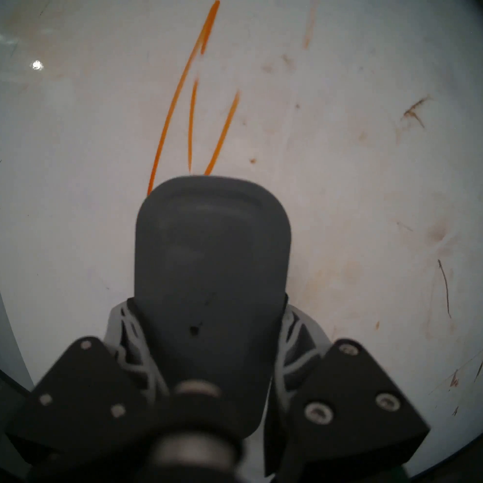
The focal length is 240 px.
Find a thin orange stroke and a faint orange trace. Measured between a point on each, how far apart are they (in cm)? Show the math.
Thin orange stroke: at (206, 31), depth ≈ 8.9 cm
Faint orange trace: at (192, 101), depth ≈ 10.0 cm
Gap across the image ≈ 2.8 cm
Depth gap = 10.0 − 8.9 = 1.1 cm
Total distance = √(gap across the image² + depth gap²) = √(2.8² + 1.1²) = 3.0 cm
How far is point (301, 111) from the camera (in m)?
0.09
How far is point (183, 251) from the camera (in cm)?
8.8
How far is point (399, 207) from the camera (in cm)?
9.3
